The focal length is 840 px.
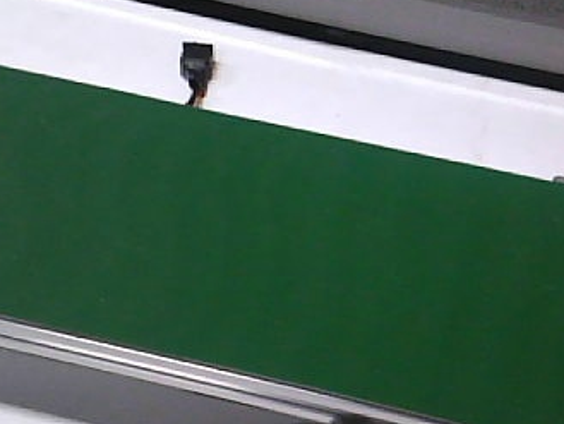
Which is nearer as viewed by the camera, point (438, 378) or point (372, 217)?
point (438, 378)

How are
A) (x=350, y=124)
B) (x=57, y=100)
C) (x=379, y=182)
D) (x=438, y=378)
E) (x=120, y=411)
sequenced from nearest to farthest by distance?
1. (x=438, y=378)
2. (x=120, y=411)
3. (x=379, y=182)
4. (x=57, y=100)
5. (x=350, y=124)

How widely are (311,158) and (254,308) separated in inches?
3.73

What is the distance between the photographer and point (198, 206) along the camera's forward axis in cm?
39.2

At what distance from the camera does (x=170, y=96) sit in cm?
55.5

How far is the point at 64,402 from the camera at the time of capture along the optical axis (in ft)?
1.25

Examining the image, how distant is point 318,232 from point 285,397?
84 mm

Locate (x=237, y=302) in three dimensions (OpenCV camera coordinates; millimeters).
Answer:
(-19, 38, 355)

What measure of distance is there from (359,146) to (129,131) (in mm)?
114

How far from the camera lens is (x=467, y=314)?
0.35 metres

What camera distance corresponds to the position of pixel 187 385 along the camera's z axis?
0.34m

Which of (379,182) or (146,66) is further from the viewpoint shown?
(146,66)

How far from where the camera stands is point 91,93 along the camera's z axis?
44.3 centimetres

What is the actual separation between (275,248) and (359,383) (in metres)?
0.08

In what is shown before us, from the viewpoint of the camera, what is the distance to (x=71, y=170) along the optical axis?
40.5cm

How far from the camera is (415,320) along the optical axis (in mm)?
351

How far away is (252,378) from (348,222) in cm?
9.3

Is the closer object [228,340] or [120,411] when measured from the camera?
[228,340]

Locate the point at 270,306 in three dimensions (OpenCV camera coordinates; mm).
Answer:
(-5, 40, 354)

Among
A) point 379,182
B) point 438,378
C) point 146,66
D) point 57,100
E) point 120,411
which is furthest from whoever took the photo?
point 146,66

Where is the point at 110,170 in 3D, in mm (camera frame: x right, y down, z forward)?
(-81, -19, 406)

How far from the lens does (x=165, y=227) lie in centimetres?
38.2

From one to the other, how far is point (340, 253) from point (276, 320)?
0.153ft
